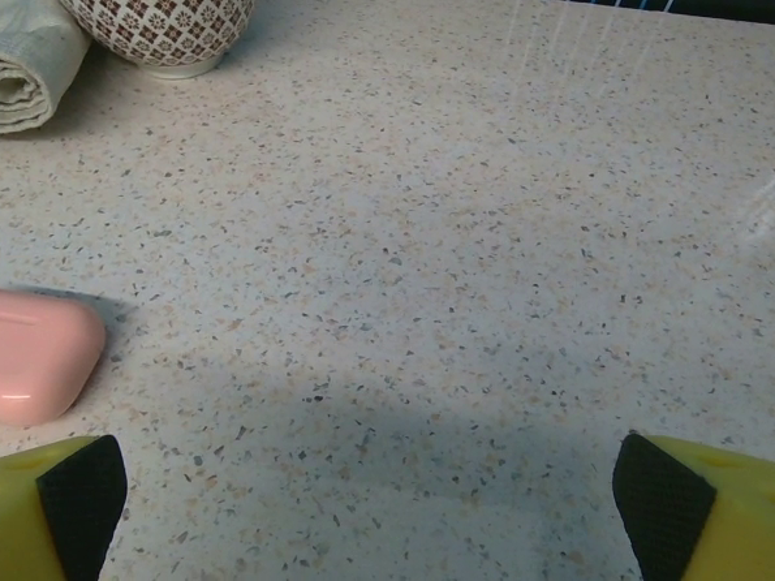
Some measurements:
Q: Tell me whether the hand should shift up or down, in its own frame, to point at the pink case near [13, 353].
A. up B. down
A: B
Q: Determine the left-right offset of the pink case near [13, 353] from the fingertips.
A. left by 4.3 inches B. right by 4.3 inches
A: A
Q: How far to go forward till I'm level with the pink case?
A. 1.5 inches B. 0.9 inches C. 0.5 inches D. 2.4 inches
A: D
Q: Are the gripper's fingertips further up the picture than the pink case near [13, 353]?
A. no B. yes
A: A
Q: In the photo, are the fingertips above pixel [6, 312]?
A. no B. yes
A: A
